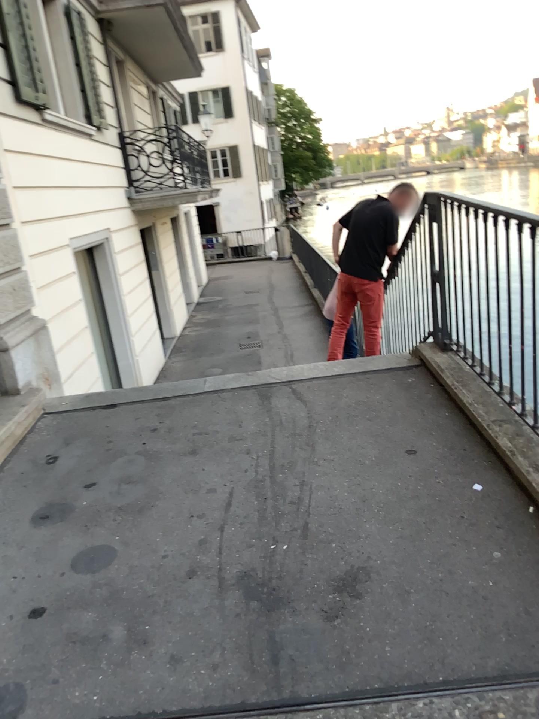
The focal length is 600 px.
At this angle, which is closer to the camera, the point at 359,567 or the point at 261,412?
the point at 359,567

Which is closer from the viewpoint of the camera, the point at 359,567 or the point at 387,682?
the point at 387,682

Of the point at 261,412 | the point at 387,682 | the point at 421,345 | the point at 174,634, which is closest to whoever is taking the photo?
the point at 387,682

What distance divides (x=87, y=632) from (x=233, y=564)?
0.58 metres

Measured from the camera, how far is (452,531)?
2.38 meters

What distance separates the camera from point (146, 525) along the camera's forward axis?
264cm

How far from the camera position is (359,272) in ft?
16.3

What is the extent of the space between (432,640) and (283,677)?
49 centimetres

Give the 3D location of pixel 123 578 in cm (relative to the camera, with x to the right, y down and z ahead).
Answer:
(-57, 86, 232)

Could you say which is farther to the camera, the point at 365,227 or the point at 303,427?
the point at 365,227

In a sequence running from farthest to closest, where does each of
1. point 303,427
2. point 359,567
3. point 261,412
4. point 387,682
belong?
point 261,412 > point 303,427 > point 359,567 > point 387,682

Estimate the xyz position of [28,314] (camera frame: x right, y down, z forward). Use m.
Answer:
(-1.81, -0.32, 4.45)

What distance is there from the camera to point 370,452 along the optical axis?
3031 millimetres

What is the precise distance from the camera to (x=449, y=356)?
3.65 m

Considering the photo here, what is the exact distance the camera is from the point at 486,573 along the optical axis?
7.04ft

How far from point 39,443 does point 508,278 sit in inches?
110

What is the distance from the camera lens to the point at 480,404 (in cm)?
313

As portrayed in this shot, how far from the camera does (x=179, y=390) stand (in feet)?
13.8

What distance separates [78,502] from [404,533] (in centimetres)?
155

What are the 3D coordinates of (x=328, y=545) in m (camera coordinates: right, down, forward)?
(0.23, 0.75, 2.38)

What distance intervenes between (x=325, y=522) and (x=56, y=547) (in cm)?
117

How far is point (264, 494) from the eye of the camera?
278 cm

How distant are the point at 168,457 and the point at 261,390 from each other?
1003mm
